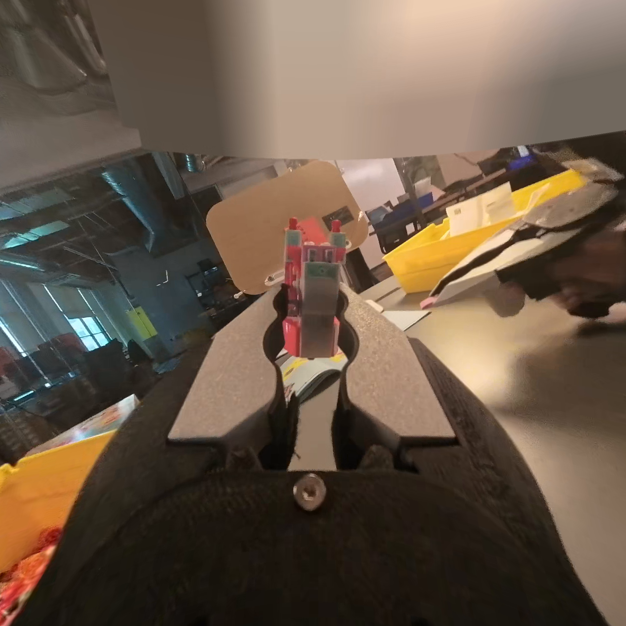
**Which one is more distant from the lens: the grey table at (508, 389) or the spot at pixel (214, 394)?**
grey table at (508, 389)

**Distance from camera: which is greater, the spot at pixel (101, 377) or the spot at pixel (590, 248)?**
spot at pixel (101, 377)

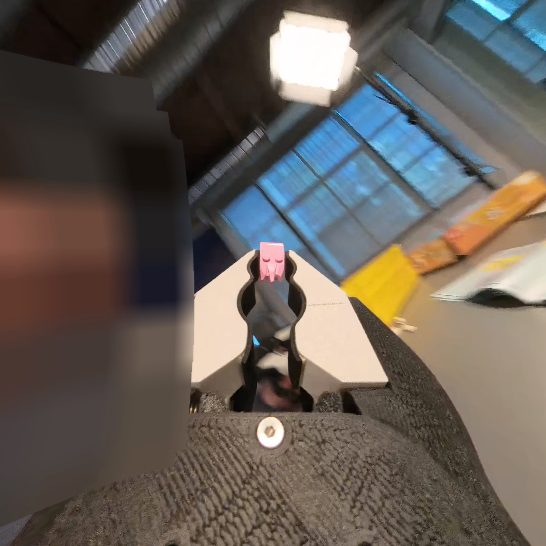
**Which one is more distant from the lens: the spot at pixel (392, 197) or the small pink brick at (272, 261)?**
spot at pixel (392, 197)

